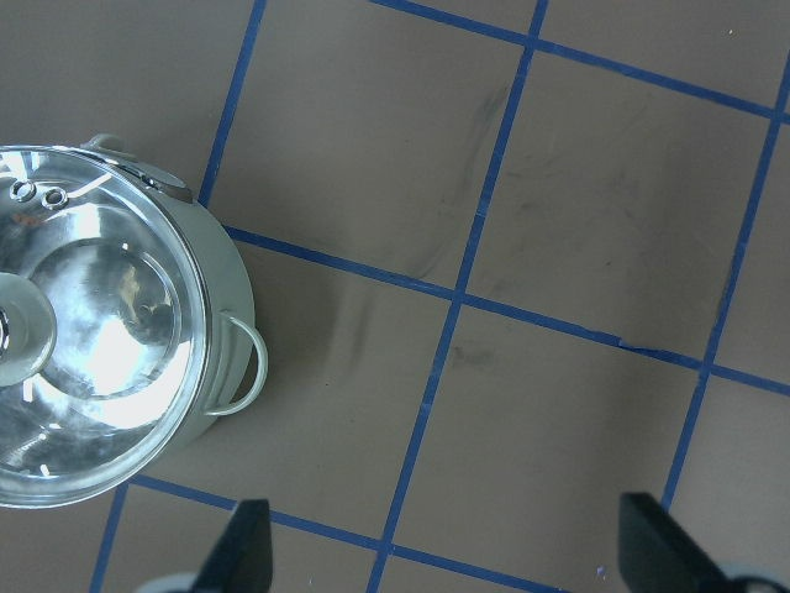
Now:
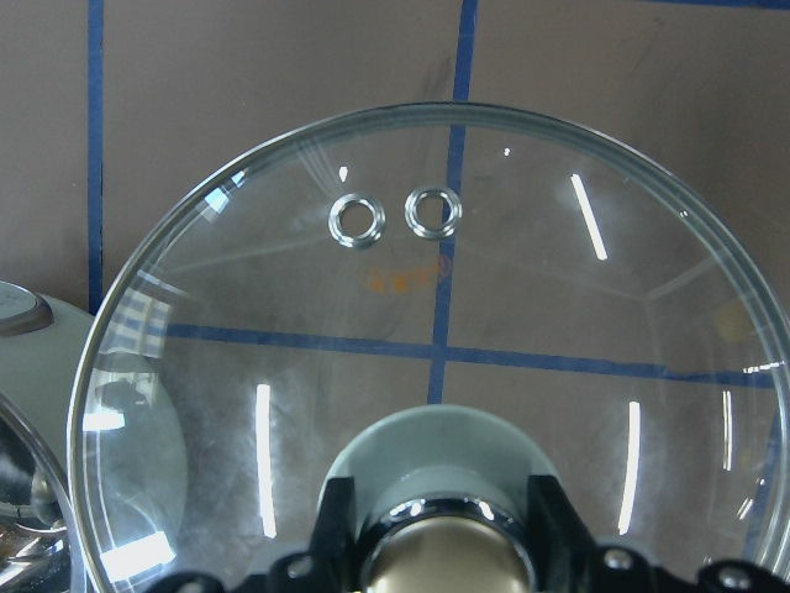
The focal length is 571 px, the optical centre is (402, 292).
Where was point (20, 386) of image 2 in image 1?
[184, 225]
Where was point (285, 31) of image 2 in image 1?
[396, 44]
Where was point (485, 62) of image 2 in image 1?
[530, 96]
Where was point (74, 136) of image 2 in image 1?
[220, 80]
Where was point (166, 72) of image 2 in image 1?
[302, 51]
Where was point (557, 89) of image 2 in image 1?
[576, 125]
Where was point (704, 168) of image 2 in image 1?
[666, 200]
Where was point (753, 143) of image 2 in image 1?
[700, 190]
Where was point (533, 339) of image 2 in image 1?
[529, 299]
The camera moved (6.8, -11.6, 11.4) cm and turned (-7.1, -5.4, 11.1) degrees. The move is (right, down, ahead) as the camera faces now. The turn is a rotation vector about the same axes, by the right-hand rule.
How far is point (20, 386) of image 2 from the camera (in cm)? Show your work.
In image 1: (184, 225)
Lens distortion: small
With the camera's turn undone = (184, 225) rotated by (7.1, 5.4, -11.1) degrees = (225, 194)
Disparity in x = 225 − 20 = 205 px
Pixels from centre = 225 − 402 = -177 px
Depth = (focal length × move right − pixels from centre × move ahead) / disparity = (571 × 6.8 − (-177) × 11.4) / 205 = (3882.8 − (-2017.8)) / 205 = 5900.6 / 205 = 28.8 cm
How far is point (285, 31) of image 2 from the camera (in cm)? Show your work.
In image 1: (396, 44)
Lens distortion: small
With the camera's turn undone = (396, 44) rotated by (7.1, 5.4, -11.1) degrees = (393, -44)
Disparity in x = 393 − 285 = 108 px
Pixels from centre = 393 − 402 = -9 px
Depth = (focal length × move right − pixels from centre × move ahead) / disparity = (571 × 6.8 − (-9) × 11.4) / 108 = (3882.8 − (-102.6)) / 108 = 3985.4 / 108 = 36.9 cm
